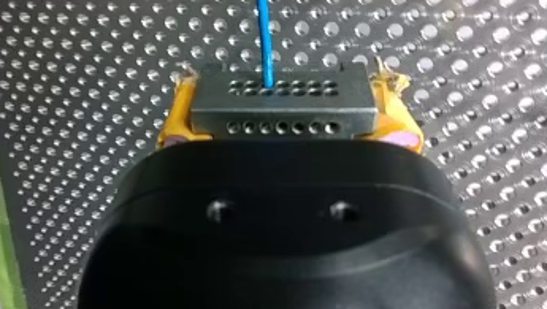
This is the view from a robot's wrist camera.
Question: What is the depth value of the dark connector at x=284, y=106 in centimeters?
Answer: 12.1

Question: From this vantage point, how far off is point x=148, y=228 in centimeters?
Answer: 7.6

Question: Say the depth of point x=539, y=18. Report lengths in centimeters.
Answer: 26.9

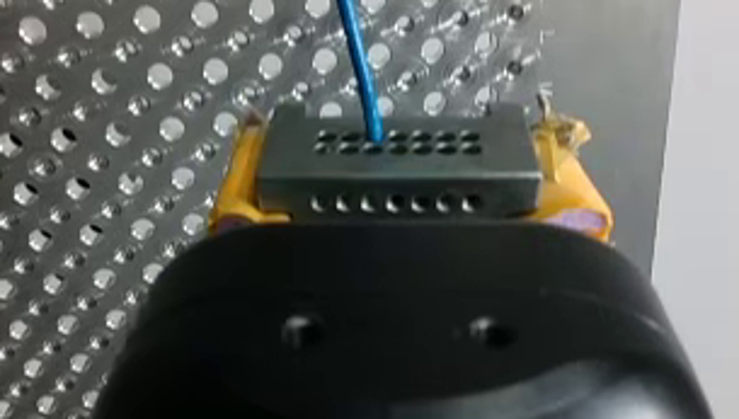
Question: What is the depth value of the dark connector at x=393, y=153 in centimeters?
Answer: 12.6

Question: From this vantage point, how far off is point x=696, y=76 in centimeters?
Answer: 100.8

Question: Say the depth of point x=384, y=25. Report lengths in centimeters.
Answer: 26.9

